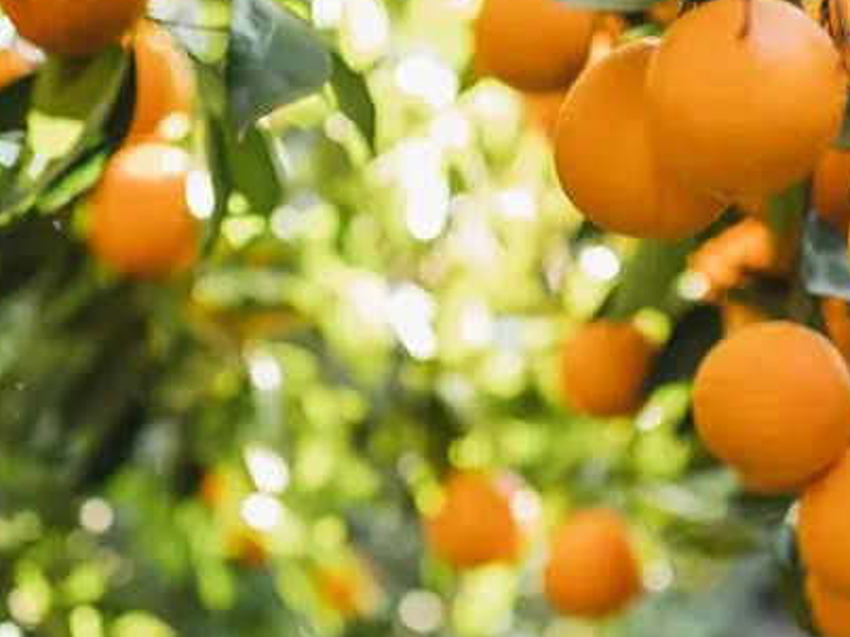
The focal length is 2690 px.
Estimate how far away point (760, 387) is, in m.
1.22
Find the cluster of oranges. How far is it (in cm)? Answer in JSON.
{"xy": [93, 17], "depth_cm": 116.8}
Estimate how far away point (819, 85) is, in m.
1.02
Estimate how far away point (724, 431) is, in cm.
123.4
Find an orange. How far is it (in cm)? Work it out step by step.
Location: (745, 98)
Endpoints: (694, 188), (794, 7)
Size in pixels = sqrt((794 - 694)^2 + (188 - 7)^2) = 207 px
Real size ≈ 7.8 cm
Distance from the camera = focal length * real size / size in pixels = 2690 * 7.8 / 207 = 101.4 cm
